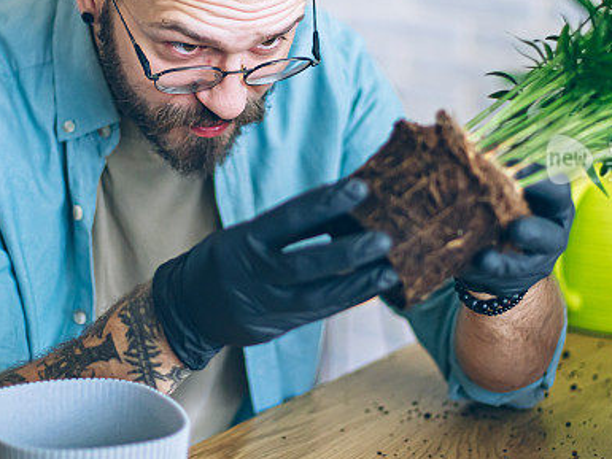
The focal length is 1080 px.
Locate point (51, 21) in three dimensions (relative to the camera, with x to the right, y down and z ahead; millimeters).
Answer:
(-329, -269, 1376)

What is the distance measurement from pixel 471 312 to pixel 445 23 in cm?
130

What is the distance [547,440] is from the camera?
47.0 inches

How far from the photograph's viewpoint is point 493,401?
125 centimetres

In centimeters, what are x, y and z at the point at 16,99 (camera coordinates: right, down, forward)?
(-36, -16, 132)

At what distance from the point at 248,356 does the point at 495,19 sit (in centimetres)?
120

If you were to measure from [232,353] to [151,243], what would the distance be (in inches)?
7.7

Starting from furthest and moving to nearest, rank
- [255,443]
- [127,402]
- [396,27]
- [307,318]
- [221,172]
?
[396,27], [221,172], [255,443], [307,318], [127,402]

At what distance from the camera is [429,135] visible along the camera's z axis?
93cm

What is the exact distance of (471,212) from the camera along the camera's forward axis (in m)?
0.94

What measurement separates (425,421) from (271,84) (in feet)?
1.37

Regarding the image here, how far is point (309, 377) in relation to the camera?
1.56 m

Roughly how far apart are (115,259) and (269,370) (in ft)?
0.84

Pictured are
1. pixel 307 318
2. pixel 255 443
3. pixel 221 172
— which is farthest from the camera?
pixel 221 172

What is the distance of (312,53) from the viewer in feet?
4.58

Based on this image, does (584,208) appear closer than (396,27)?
Yes

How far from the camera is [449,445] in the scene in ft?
3.88

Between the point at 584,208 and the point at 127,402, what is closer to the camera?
the point at 127,402

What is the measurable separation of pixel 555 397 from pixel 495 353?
0.15 metres

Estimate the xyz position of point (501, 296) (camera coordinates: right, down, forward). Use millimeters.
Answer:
(211, 72, 1189)

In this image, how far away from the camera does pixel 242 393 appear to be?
1.52m

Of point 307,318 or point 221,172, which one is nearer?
point 307,318

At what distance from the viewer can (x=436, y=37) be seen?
2.44m
